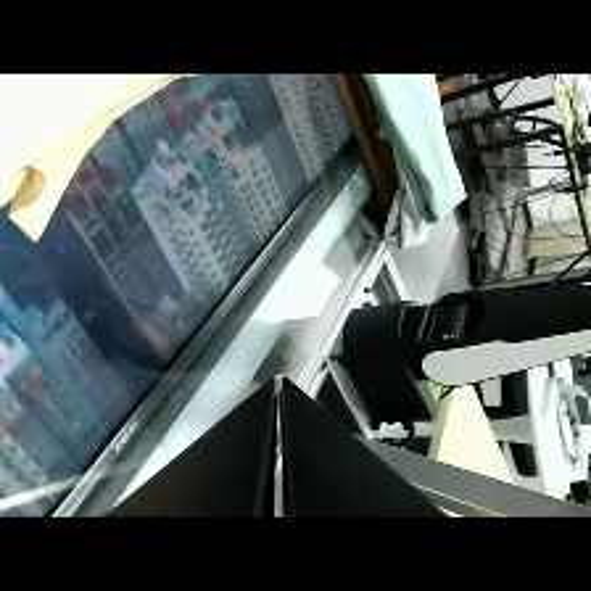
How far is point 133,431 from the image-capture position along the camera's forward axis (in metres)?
0.492

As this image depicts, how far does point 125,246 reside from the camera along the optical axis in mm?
504

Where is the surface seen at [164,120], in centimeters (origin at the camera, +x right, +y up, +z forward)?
(-9.7, 16.3, 55.6)

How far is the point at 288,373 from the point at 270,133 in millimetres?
266

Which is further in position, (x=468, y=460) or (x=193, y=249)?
(x=468, y=460)

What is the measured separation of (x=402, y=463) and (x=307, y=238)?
12.02 inches

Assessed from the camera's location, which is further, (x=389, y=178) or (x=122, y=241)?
(x=389, y=178)

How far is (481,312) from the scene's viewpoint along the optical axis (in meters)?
0.641

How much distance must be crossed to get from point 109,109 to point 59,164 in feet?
0.226

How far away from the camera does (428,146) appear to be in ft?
2.806

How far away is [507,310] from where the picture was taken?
61.5 cm

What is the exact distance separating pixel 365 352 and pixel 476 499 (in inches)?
10.84

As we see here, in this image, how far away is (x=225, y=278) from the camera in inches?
24.10

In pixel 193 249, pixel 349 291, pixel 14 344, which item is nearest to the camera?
pixel 14 344

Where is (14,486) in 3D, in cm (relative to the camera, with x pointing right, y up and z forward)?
(-16.8, -11.7, 40.7)

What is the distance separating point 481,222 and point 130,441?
142.00 inches

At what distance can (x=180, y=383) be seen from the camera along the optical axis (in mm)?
538

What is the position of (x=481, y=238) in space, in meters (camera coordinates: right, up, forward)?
(1.216, 0.395, 3.742)

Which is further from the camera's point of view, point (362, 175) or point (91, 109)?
point (362, 175)

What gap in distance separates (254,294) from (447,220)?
62.4cm

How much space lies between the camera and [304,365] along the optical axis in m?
0.672

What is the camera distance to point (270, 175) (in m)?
0.695

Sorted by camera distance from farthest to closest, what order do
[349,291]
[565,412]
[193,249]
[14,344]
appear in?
[565,412] → [349,291] → [193,249] → [14,344]
